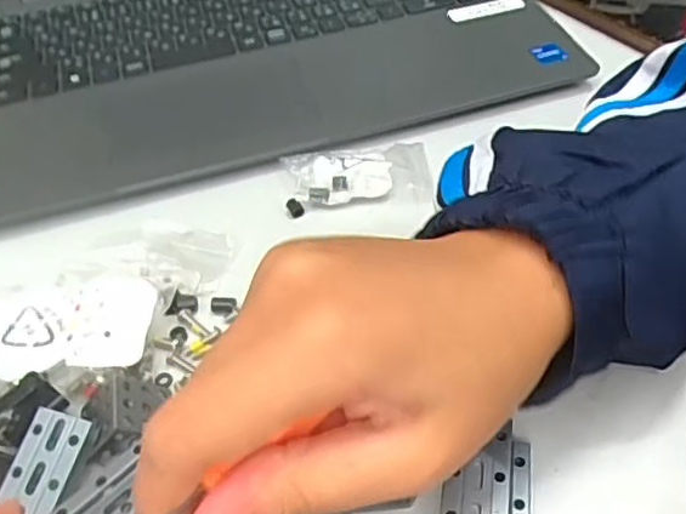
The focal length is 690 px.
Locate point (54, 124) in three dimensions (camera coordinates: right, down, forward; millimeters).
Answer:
(-164, -76, 404)

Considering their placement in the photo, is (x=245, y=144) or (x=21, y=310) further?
(x=245, y=144)

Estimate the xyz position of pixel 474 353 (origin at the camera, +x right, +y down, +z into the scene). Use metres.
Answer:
(0.032, 0.024, 0.170)

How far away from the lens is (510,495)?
24.0 cm

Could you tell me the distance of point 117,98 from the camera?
414mm

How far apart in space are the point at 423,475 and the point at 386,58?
0.341 meters

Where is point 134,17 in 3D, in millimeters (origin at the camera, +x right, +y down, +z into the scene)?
(-139, -160, 472)

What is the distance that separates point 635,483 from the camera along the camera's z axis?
0.247 meters

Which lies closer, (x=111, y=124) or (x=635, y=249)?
(x=635, y=249)

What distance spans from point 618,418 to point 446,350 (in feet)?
0.433

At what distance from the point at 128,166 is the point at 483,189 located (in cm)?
21.2

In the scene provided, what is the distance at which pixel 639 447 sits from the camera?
25.4 cm

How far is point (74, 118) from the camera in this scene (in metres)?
0.406

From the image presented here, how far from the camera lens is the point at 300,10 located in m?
0.463

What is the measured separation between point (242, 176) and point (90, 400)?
0.139 metres

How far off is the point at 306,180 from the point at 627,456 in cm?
20.3

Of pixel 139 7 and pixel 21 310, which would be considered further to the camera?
pixel 139 7

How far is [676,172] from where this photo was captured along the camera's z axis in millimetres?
228

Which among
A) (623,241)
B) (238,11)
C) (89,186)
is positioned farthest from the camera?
(238,11)

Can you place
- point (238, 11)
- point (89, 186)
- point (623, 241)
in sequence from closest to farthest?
point (623, 241), point (89, 186), point (238, 11)

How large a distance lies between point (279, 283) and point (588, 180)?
110 mm

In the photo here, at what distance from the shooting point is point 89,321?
11.43 inches

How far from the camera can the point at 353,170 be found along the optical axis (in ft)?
1.171
